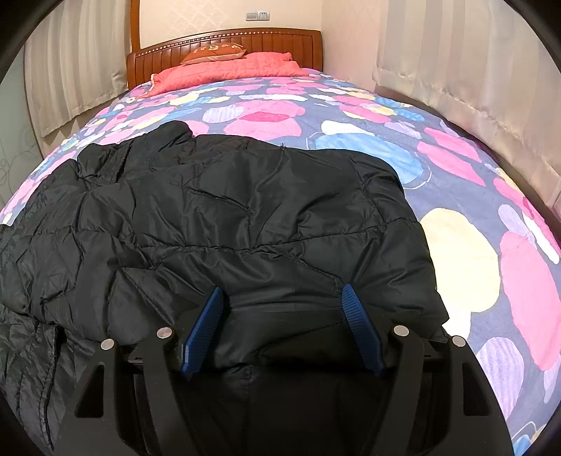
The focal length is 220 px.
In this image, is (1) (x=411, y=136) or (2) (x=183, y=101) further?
(2) (x=183, y=101)

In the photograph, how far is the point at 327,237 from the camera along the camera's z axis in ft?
0.416

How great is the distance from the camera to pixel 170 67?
3.396 feet

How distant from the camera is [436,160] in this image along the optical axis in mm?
268

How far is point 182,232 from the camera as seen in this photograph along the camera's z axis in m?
0.131

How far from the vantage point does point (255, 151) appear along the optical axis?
16.5 centimetres

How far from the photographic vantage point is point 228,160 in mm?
156

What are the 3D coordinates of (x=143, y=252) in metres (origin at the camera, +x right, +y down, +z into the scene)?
(-0.096, 0.012, 0.126)

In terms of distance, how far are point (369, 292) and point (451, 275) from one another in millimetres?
89

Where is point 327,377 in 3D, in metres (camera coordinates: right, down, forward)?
(0.021, 0.068, 0.086)

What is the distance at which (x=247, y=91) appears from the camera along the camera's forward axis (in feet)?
1.862

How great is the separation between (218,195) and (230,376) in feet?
0.371

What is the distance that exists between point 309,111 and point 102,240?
1.365 feet

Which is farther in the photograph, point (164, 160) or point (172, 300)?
point (164, 160)

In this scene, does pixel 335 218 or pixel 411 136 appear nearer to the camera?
pixel 335 218

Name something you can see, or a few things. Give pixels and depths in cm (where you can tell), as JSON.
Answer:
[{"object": "black quilted jacket", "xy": [217, 218], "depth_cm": 13.3}, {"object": "coral quilted blanket", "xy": [228, 67], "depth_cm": 87.4}, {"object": "orange pillow", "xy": [214, 53]}, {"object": "wooden headboard", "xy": [281, 42]}]

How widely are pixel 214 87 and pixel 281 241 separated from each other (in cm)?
89.1

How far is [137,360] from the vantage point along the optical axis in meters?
0.054
